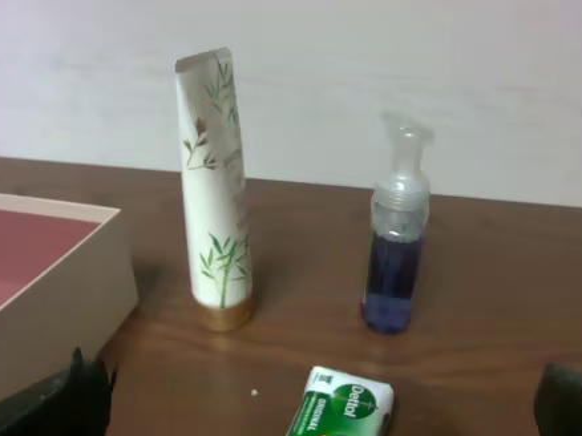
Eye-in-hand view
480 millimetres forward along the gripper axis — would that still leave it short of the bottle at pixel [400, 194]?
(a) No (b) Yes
a
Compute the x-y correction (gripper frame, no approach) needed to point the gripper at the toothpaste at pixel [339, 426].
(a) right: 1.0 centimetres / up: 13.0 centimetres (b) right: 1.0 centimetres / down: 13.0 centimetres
b
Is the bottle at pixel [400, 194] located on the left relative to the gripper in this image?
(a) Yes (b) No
b
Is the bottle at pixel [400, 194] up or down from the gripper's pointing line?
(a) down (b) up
a
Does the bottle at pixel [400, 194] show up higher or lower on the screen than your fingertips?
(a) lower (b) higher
b
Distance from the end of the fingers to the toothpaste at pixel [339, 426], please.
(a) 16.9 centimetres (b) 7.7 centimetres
a
